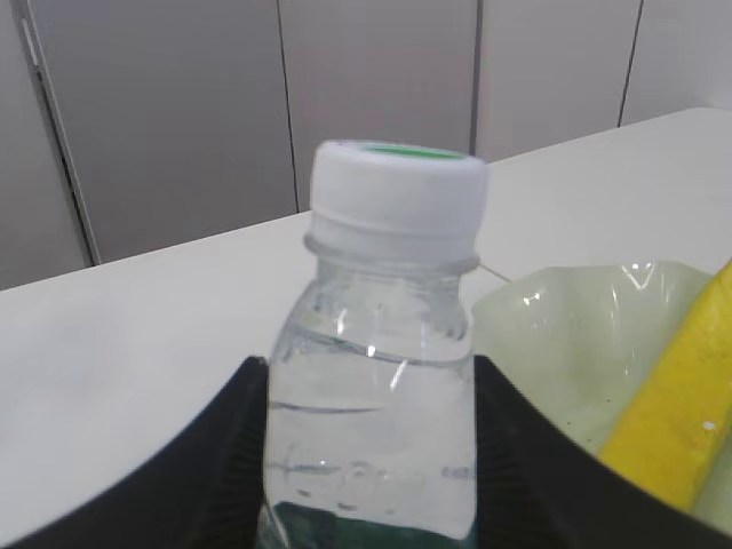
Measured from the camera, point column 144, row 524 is six centimetres away.
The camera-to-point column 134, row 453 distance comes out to twenty-seven centimetres.
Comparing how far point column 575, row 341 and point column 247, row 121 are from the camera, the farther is point column 247, row 121.
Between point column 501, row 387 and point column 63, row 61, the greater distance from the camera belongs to point column 63, row 61.
